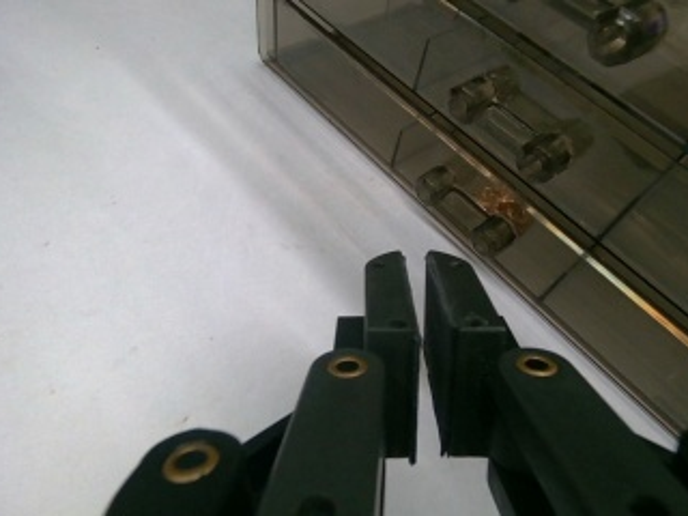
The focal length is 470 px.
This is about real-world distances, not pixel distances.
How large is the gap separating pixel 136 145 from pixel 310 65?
0.070 metres

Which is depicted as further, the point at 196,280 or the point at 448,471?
the point at 196,280

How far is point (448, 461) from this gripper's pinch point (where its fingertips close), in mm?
50

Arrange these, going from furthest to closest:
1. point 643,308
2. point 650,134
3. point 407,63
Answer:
1. point 407,63
2. point 643,308
3. point 650,134

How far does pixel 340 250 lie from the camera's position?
0.155 m

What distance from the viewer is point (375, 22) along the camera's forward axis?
0.143 metres

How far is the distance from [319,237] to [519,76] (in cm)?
7.8

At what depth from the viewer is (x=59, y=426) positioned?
0.118m

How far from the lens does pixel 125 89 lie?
18.6cm

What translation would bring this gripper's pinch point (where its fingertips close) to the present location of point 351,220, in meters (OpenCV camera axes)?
(-0.014, -0.020, 0.051)

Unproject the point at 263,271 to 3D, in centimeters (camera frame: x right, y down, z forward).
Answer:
(-2.5, 0.4, 14.8)

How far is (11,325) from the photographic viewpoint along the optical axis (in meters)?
0.131

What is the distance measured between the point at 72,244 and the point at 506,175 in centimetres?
13.1

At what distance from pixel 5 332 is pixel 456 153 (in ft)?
0.446

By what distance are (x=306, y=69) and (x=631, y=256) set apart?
133 millimetres

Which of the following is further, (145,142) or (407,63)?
(145,142)

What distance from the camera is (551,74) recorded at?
0.107 meters

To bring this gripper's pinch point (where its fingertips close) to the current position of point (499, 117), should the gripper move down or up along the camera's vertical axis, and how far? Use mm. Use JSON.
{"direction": "up", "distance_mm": 44}

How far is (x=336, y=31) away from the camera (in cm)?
15.9

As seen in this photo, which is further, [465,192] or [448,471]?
[465,192]

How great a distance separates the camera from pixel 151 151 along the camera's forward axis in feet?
0.557

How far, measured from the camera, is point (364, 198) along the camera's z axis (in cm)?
16.9

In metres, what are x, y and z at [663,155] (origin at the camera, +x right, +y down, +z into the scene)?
(0.070, -0.022, 0.097)

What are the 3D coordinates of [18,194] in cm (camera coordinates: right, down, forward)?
(-10.2, -2.0, 15.4)

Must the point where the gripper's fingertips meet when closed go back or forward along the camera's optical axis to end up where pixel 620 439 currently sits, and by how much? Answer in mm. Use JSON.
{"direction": "back", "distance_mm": 65}

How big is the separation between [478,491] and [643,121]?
3.86 inches

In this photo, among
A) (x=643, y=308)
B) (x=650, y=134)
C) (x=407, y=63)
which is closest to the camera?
(x=650, y=134)
